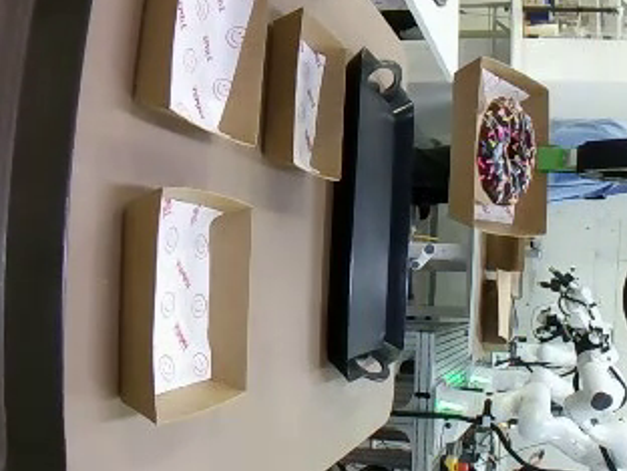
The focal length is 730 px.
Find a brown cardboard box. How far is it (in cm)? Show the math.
Pixel: (230, 230)
Endpoints: (183, 418), (188, 190)
Size in pixels = √((188 - 183)² + (418 - 190)²) = 228 px
True size ≈ 15.7 cm
Distance = focal length × true size / size in pixels = 730 × 15.7 / 228 = 50.3 cm
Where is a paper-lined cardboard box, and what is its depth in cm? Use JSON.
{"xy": [199, 69], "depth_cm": 49.2}
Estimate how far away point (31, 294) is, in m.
0.32
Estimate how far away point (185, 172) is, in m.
0.51
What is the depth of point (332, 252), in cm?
83.4
